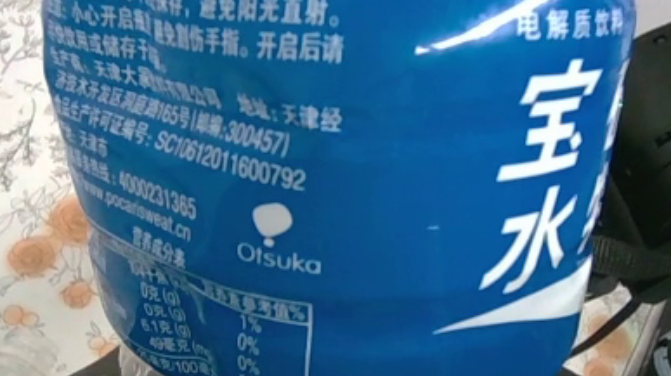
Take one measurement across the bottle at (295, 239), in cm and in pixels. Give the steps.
Real size ≈ 5.3 cm
Edges: (91, 239), (590, 239)
Size in the image = 590 - 91 = 499 px
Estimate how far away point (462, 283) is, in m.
0.061
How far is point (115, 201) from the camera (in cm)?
6.7
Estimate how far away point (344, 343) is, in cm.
6.2
